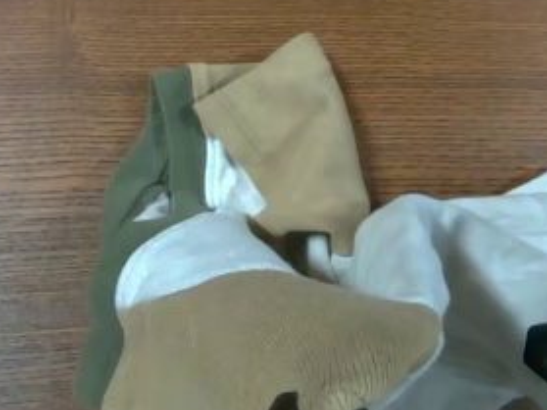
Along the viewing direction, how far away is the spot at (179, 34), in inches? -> Looks like 11.1 in.
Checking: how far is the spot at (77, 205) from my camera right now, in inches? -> Approximately 10.4 in.
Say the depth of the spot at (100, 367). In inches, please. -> It's 9.9 in away.
